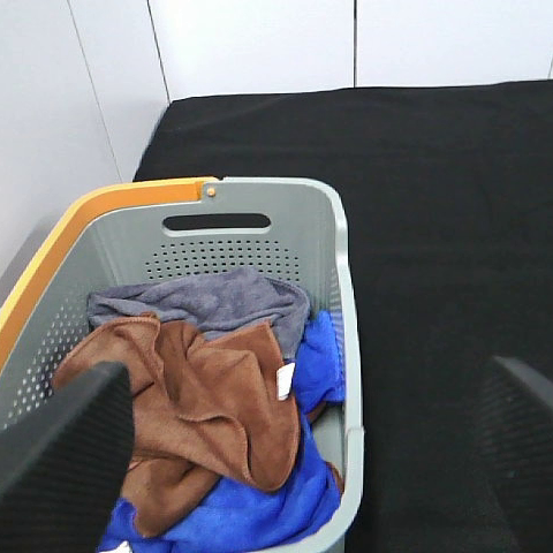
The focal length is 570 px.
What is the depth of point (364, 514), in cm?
50.0
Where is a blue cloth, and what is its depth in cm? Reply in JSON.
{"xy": [273, 502], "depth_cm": 43.7}
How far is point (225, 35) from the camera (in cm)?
111.7
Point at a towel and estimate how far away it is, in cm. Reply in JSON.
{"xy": [216, 403], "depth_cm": 47.6}
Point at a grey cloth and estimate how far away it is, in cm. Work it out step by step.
Location: (204, 297)
Opposite edges: (111, 287), (308, 319)
Size in pixels = sqrt((308 - 111)**2 + (319 - 287)**2) = 200 px
Physical size ~ 20.8 cm
Distance from the camera = focal length * physical size / size in pixels = 570 * 20.8 / 200 = 59.3 cm
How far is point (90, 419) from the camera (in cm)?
9.9
